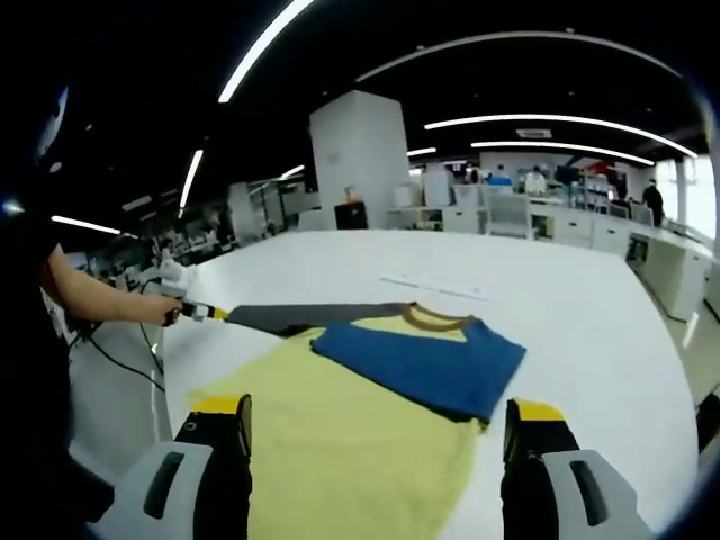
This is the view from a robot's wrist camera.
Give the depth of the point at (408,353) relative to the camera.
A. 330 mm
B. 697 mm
A
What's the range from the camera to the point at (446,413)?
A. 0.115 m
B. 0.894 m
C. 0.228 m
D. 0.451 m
C
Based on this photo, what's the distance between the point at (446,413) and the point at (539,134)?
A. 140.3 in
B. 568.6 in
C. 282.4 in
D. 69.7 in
C
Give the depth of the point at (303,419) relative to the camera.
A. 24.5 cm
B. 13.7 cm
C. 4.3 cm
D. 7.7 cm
A
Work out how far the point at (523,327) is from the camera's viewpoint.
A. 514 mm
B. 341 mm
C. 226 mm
B
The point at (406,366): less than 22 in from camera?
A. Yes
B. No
A
